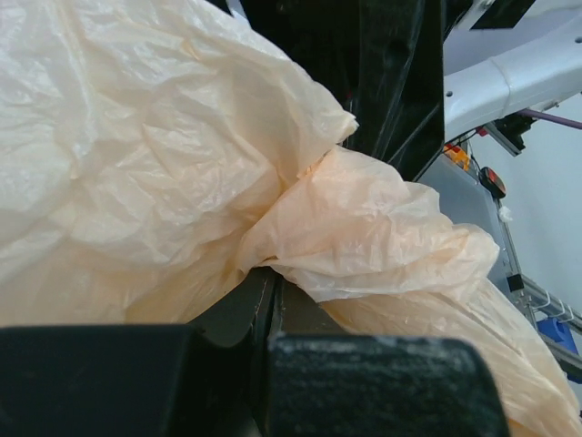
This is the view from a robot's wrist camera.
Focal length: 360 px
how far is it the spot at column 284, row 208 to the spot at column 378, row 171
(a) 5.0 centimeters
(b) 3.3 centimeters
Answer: b
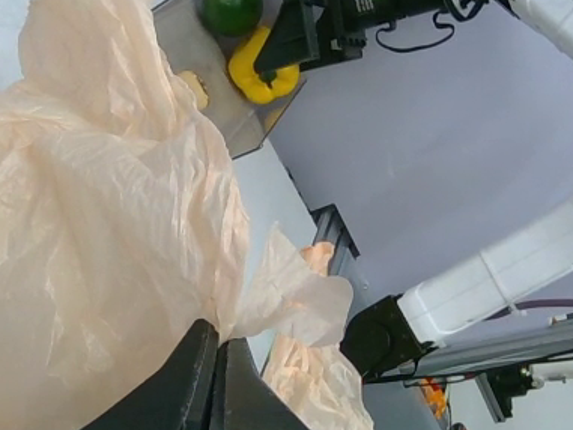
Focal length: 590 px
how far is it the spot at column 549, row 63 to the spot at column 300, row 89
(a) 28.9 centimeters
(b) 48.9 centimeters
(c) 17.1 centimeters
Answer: a
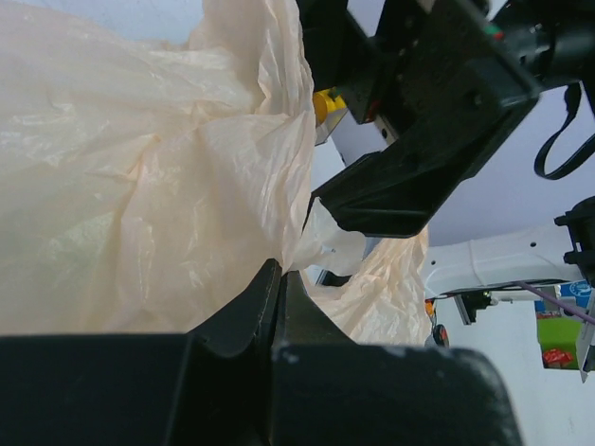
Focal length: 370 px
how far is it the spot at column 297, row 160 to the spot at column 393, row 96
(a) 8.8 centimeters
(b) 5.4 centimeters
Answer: a
